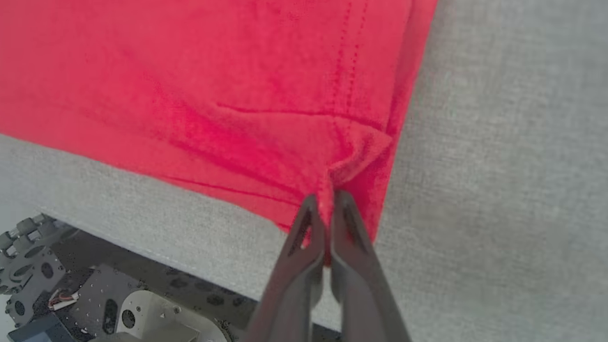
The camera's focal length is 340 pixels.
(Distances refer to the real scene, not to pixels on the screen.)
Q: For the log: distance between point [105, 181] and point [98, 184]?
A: 0.6 cm
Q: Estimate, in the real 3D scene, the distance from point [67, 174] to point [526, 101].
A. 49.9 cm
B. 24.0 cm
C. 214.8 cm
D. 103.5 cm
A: B
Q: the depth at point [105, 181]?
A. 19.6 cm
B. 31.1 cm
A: A
